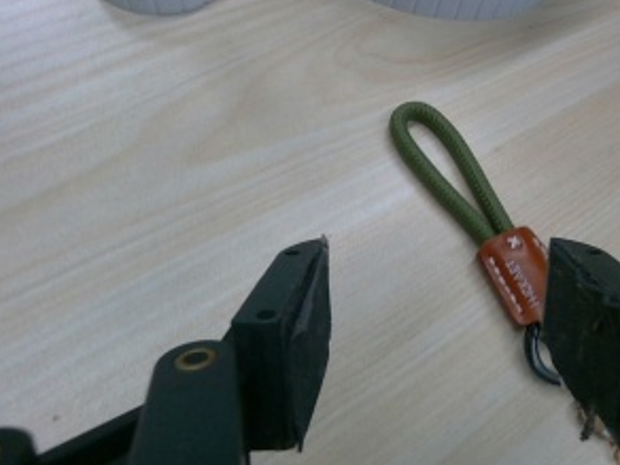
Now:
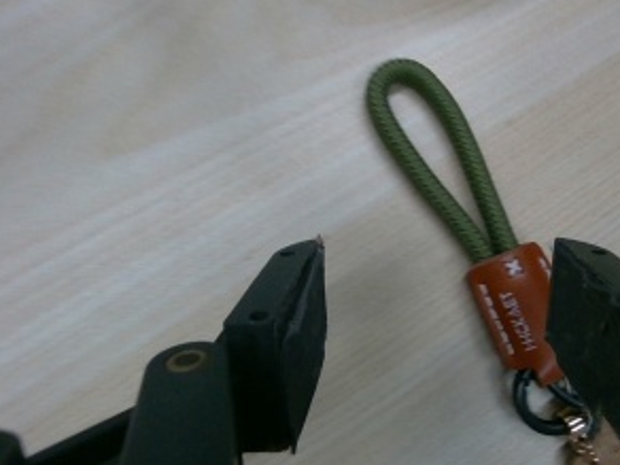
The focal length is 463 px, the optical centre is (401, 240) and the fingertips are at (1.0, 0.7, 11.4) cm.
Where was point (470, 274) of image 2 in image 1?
[479, 253]
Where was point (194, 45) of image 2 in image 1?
[261, 92]
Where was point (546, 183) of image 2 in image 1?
[531, 191]
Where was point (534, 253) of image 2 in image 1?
[528, 234]
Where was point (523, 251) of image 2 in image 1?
[519, 232]
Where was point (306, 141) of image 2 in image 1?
[344, 157]
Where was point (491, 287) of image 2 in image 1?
[497, 258]
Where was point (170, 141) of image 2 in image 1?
[240, 154]
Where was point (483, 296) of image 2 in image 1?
[491, 267]
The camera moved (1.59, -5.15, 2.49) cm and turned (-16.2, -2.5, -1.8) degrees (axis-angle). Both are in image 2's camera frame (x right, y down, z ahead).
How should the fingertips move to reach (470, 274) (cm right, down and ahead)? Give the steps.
In image 1: (479, 253)
Lens distortion: small
Without the rotation = (479, 253) rotated by (16.2, 2.5, 1.8) degrees = (505, 122)
Disparity in y = 122 - 274 = -152 px
Pixels from centre = 122 - 240 = -118 px
Depth = (focal length × move down - pixels from centre × move ahead) / disparity = (463 × (-5.15) - (-118) × 2.49) / (-152) = (-2384.45 - (-293.82)) / (-152) = -2090.63 / (-152) = 13.8 cm
Right of the camera = (x - centre x) × depth / focal length = (470 - 401) × 13.8 / 463 = 2.1 cm
Down from the camera = (y - centre y) × depth / focal length = (274 - 240) × 13.8 / 463 = 1.0 cm
Offset = (right, down, depth) - fingertips = (2.1, 1.0, 13.8) - (1.0, 0.7, 11.4) = (1.1, 0.3, 2.4) cm
If I closed now, would that point be between the fingertips? no
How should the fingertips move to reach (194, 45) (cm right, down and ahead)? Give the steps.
In image 1: (261, 92)
Lens distortion: small
Without the rotation = (261, 92) rotated by (16.2, 2.5, 1.8) degrees = (272, -73)
Disparity in y = -73 - 45 = -118 px
Pixels from centre = -73 - 240 = -313 px
Depth = (focal length × move down - pixels from centre × move ahead) / disparity = (463 × (-5.15) - (-313) × 2.49) / (-118) = (-2384.45 - (-779.37)) / (-118) = -1605.08 / (-118) = 13.6 cm
Right of the camera = (x - centre x) × depth / focal length = (194 - 401) × 13.6 / 463 = -6.1 cm
Down from the camera = (y - centre y) × depth / focal length = (45 - 240) × 13.6 / 463 = -5.7 cm
Offset = (right, down, depth) - fingertips = (-6.1, -5.7, 13.6) - (1.0, 0.7, 11.4) = (-7.1, -6.4, 2.2) cm
If I closed now, would that point be between the fingertips? no
